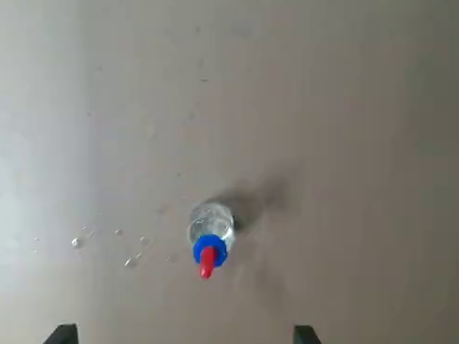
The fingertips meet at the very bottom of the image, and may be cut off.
[request] Forward gap along the approach axis between gripper tips and the dropper bottle at (210, 236)? No need to be exact.
[reply] 22 cm.
[request] Tell me the sideways offset of the dropper bottle at (210, 236) relative to the end effector. No need to be exact.
[reply] Right: 1 cm.
